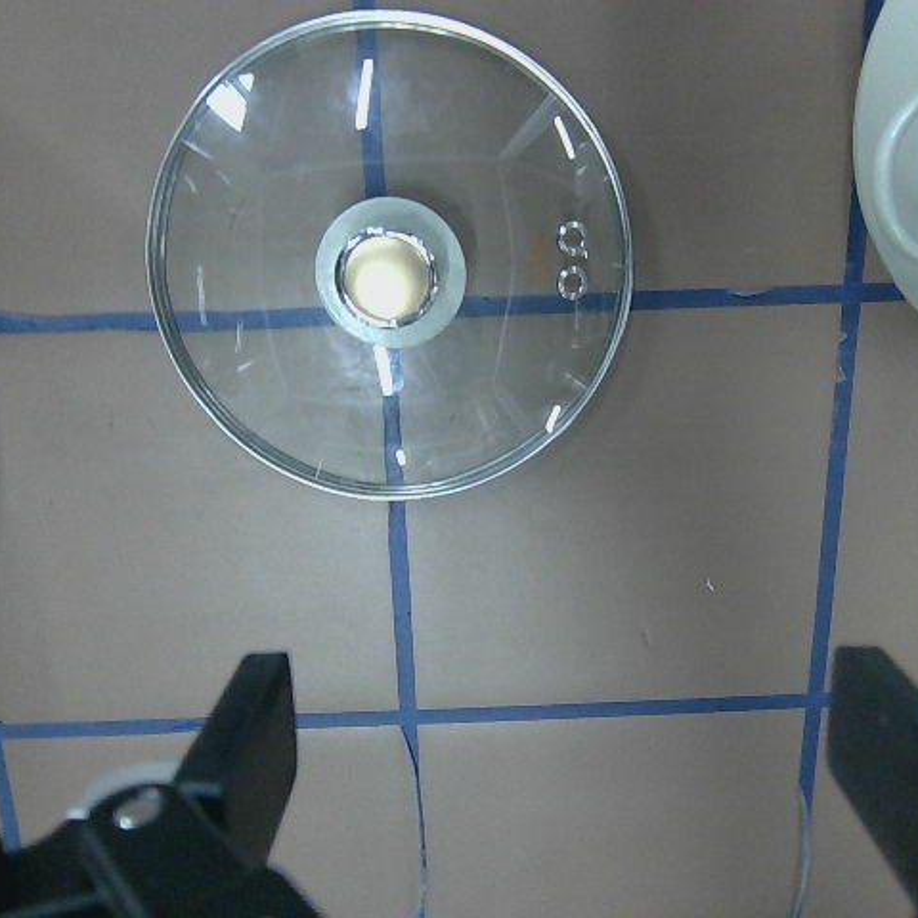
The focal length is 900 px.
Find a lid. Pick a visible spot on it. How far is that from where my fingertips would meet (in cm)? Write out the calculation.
Where the fingertips would meet: at (560, 673), depth ≈ 15.9 cm
Lid: at (393, 262), depth ≈ 37.8 cm
Ahead = object depth - fingertip depth = 37.8 - 15.9 = 21.9 cm
Right of the fingertips ≈ -5.5 cm
Down from the fingertips ≈ -12.0 cm
Distance = √(ahead² + right² + down²) = √(21.9² + (-5.5)² + (-12.0)²) = 25.6 cm
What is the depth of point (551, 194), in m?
0.441
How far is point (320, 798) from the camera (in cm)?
53.3
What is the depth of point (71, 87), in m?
0.418
